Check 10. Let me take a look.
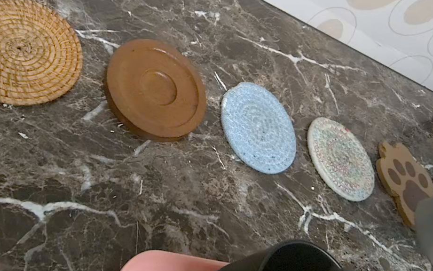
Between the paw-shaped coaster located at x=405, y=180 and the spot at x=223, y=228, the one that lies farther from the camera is the paw-shaped coaster located at x=405, y=180.
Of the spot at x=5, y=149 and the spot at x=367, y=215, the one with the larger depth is the spot at x=367, y=215.
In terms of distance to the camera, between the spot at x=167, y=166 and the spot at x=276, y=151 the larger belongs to the spot at x=276, y=151.
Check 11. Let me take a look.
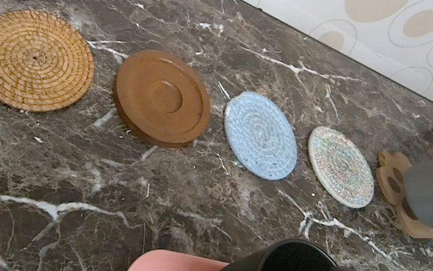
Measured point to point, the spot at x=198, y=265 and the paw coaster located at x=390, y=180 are 35 centimeters apart.
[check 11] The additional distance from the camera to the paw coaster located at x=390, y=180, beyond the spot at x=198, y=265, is 23 centimeters.
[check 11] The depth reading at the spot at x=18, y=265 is 21 centimeters.
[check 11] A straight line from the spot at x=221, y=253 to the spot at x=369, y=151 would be 32 centimeters long.
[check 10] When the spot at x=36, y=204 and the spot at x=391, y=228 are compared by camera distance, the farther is the spot at x=391, y=228.
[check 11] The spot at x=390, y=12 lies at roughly 60 centimeters from the camera.
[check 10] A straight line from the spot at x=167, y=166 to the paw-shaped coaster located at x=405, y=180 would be 37 centimeters long.
